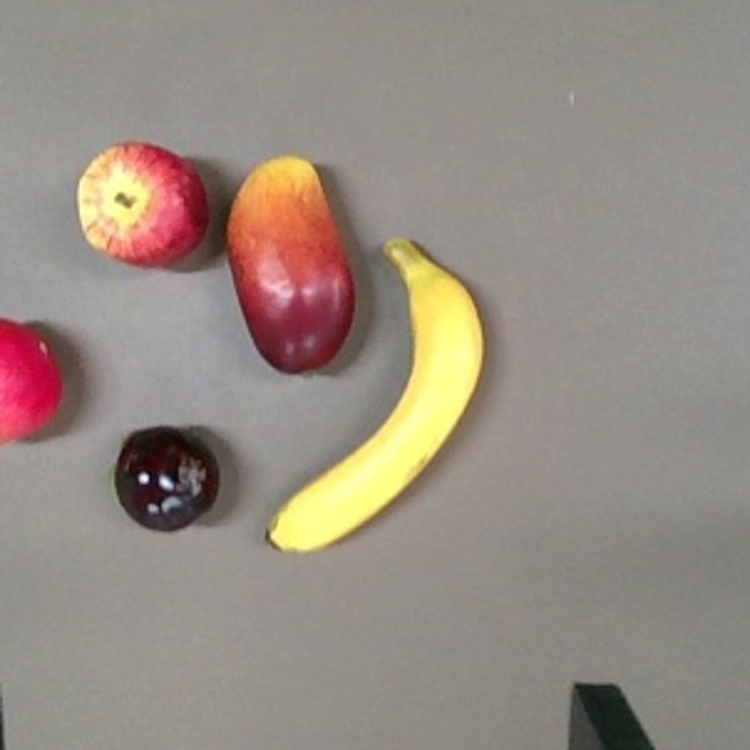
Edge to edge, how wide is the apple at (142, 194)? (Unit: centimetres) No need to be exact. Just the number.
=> 7
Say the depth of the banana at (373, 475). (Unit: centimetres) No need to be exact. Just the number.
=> 53
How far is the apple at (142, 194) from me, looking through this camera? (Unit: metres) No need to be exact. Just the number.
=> 0.52
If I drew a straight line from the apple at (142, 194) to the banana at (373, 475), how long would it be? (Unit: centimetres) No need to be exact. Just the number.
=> 20
